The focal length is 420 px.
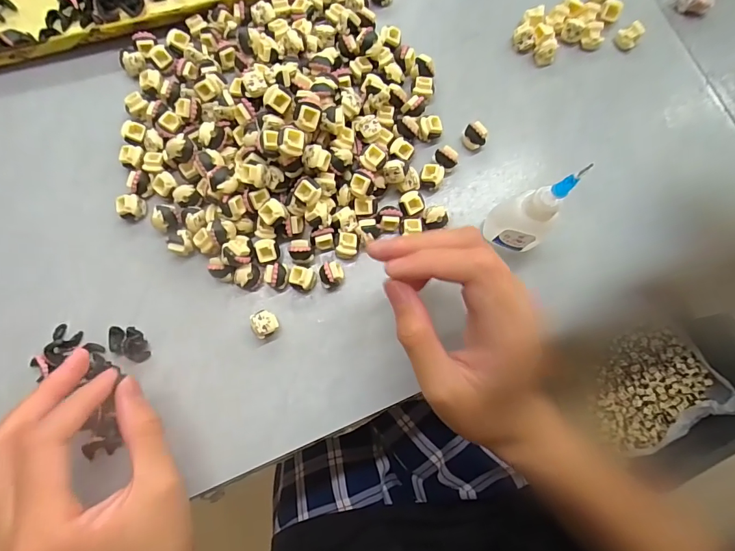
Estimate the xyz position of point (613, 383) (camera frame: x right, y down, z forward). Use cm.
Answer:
(51.3, 22.6, 86.9)

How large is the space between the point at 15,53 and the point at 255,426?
298 millimetres

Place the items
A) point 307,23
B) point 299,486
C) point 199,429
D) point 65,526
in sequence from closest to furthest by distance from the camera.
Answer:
point 65,526 → point 199,429 → point 307,23 → point 299,486

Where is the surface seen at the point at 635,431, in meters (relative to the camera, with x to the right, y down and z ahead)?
(0.537, 0.312, 0.836)

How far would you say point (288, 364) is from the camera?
0.259m

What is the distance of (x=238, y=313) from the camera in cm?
26.5

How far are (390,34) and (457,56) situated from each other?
5.1 centimetres

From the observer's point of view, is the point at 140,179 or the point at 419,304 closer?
the point at 419,304

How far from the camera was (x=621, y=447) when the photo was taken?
831 millimetres

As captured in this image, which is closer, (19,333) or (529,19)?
(19,333)

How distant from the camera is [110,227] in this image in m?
0.275

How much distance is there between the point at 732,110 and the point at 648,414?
0.745 metres

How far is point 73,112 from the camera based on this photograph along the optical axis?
0.291m

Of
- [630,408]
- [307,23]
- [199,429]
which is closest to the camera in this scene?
[199,429]

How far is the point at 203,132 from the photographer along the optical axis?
0.259 meters

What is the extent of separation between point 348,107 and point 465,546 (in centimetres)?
32.7

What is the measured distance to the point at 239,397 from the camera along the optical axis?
258 millimetres

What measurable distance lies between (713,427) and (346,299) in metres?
0.917

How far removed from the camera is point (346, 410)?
257 mm

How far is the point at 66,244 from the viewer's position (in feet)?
0.894

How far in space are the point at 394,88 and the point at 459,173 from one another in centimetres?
7.3

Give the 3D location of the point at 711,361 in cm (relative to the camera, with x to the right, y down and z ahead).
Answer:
(70.7, 17.7, 85.7)

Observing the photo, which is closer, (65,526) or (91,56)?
(65,526)
